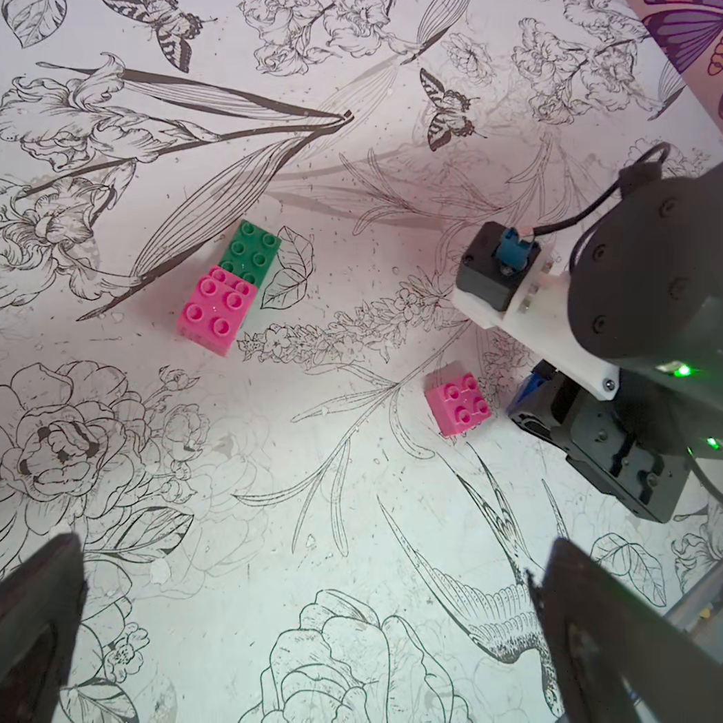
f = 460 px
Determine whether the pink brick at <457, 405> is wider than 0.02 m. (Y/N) Y.
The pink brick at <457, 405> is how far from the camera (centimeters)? 31.8
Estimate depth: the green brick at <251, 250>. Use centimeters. 31.6
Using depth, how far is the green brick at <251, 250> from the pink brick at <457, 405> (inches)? 6.8
